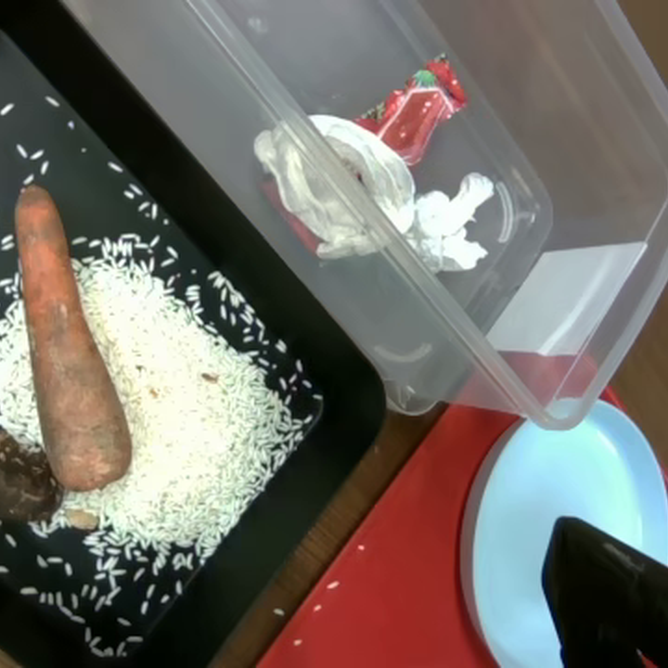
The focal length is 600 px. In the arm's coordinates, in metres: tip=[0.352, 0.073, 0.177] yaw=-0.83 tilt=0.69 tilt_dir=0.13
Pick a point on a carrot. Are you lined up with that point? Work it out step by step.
Carrot: at (67, 344)
Going straight down, the gripper lands at: (85, 454)
Offset right in the picture ≈ -0.008 m
Offset up in the picture ≈ 0.042 m
Picture right, in the arm's axes = (cos(yaw), sin(yaw)) = (cos(-0.83), sin(-0.83)) = (0.675, -0.738)
Picture up, in the arm's axes = (-sin(yaw), cos(yaw)) = (0.738, 0.675)
Move = offset right × picture right + offset up × picture up = -0.008 × (0.675, -0.738) + 0.042 × (0.738, 0.675) = (0.026, 0.034) m
Target = tip + move = (0.352, 0.073) + (0.026, 0.034) = (0.378, 0.107) m
Distance to move = √(0.026² + 0.034²) = 0.043 m
Lined up (within 0.02 m)? 0.043 ≥ 0.02, so no
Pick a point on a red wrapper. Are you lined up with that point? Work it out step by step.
Red wrapper: at (409, 102)
Going straight down, the gripper lands at: (85, 454)
Offset right in the picture ≈ 0.160 m
Offset up in the picture ≈ 0.178 m
Picture right, in the arm's axes = (cos(yaw), sin(yaw)) = (cos(-0.83), sin(-0.83)) = (0.675, -0.738)
Picture up, in the arm's axes = (-sin(yaw), cos(yaw)) = (0.738, 0.675)
Move = offset right × picture right + offset up × picture up = 0.160 × (0.675, -0.738) + 0.178 × (0.738, 0.675) = (0.239, 0.002) m
Target = tip + move = (0.352, 0.073) + (0.239, 0.002) = (0.591, 0.075) m
Distance to move = √(0.239² + 0.002²) = 0.239 m
Lined up (within 0.02 m)? 0.239 ≥ 0.02, so no
